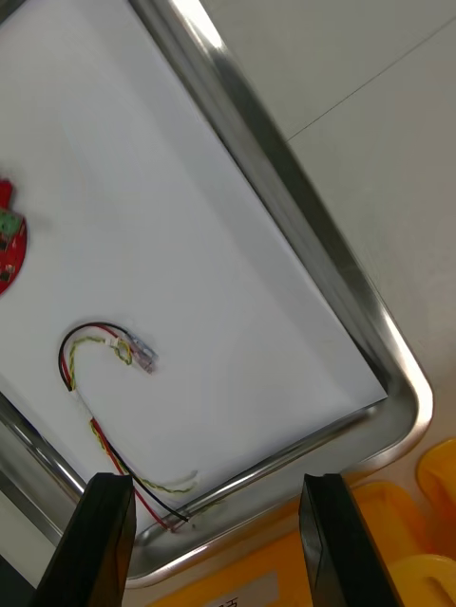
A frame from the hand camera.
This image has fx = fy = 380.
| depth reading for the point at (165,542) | 26.1 cm. |
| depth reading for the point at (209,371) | 24.1 cm. |
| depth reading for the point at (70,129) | 20.7 cm. |
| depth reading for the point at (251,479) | 25.6 cm. |
